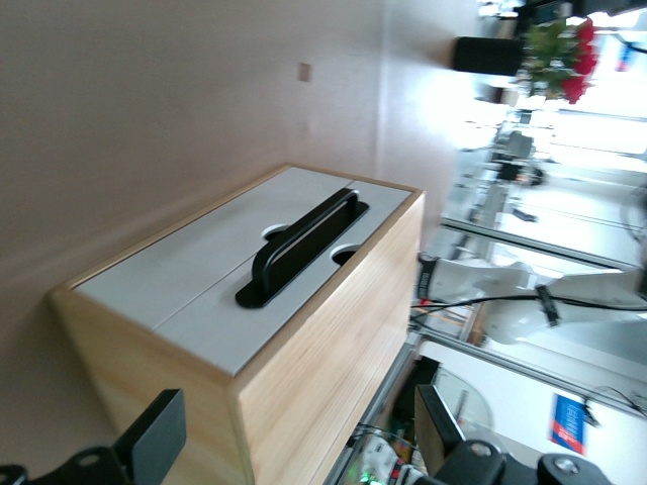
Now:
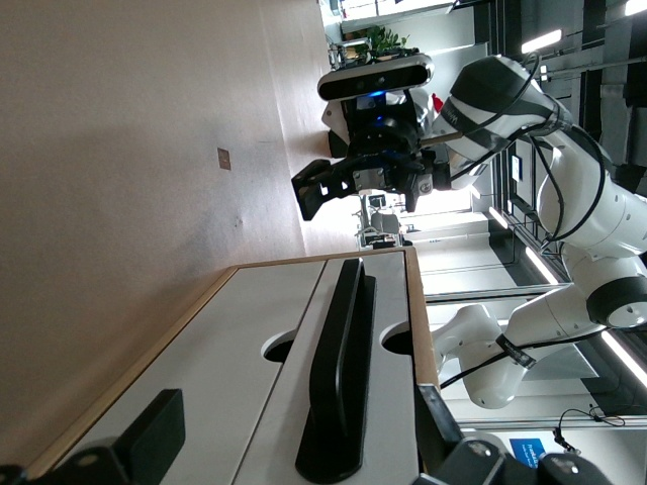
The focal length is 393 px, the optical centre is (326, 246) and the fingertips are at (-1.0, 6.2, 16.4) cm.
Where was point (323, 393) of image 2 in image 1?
[259, 266]
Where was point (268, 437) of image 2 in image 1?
[234, 278]
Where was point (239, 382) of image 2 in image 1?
[239, 245]
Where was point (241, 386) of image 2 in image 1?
[238, 247]
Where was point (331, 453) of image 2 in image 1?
[254, 296]
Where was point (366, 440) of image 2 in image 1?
[275, 298]
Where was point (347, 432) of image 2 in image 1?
[267, 291]
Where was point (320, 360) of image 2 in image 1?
[268, 247]
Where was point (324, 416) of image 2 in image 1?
[255, 277]
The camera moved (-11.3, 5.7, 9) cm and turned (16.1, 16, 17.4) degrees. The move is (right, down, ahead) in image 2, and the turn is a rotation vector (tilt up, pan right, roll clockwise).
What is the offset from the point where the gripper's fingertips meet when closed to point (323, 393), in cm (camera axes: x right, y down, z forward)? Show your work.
Same point in image 1: (259, 266)
Lens distortion: small
Without the rotation = (259, 266) rotated by (-16.1, -16, -17.4) degrees = (159, 429)
Shift in x = 159 - 323 = -164 px
Pixels from centre = 159 - 326 = -167 px
Depth = (focal length * move right - pixels from centre * move ahead) / shift = (393 * (-11.3) - (-167) * 9) / (-164) = (-4440.9 - (-1503)) / (-164) = -2937.9 / (-164) = 17.9 cm
Right of the camera = (x - centre x) * depth / focal length = (323 - 326) * 17.9 / 393 = -0.1 cm
Down from the camera = (y - centre y) * depth / focal length = (393 - 246) * 17.9 / 393 = 6.7 cm
From the fingertips = (right, down, depth) - fingertips = (-0.1, 6.7, 17.9) - (-1.0, 6.2, 16.4) = (0.9, 0.5, 1.5) cm
Would the fingertips close on that exact spot? maybe
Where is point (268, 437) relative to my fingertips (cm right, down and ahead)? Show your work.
Same point in image 1: (234, 278)
Lens distortion: small
Without the rotation = (234, 278) rotated by (-16.1, -16, -17.4) degrees = (131, 456)
Shift in x = 131 - 268 = -137 px
Pixels from centre = 131 - 326 = -195 px
Depth = (focal length * move right - pixels from centre * move ahead) / shift = (393 * (-11.3) - (-195) * 9) / (-137) = (-4440.9 - (-1755)) / (-137) = -2685.9 / (-137) = 19.6 cm
Right of the camera = (x - centre x) * depth / focal length = (268 - 326) * 19.6 / 393 = -2.9 cm
Down from the camera = (y - centre y) * depth / focal length = (437 - 246) * 19.6 / 393 = 9.5 cm
From the fingertips = (right, down, depth) - fingertips = (-2.9, 9.5, 19.6) - (-1.0, 6.2, 16.4) = (-1.9, 3.3, 3.2) cm
Would the fingertips close on that exact spot? no
